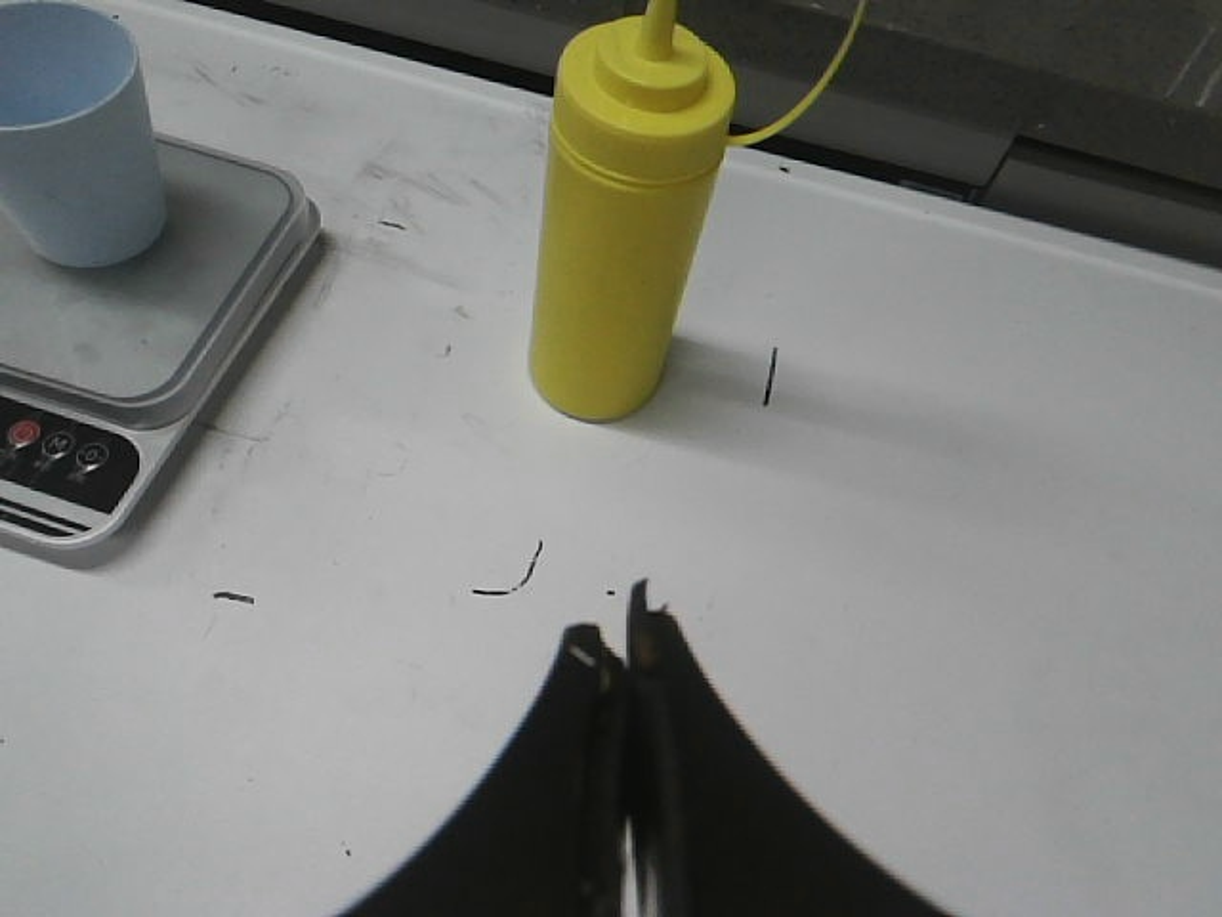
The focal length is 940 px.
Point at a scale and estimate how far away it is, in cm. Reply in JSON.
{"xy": [117, 354], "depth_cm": 38.1}
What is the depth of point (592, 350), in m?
0.396
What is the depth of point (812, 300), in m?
0.502
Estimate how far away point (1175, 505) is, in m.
0.457
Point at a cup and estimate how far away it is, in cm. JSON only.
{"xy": [83, 191], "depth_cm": 35.9}
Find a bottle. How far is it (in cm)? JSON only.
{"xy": [642, 106], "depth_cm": 30.6}
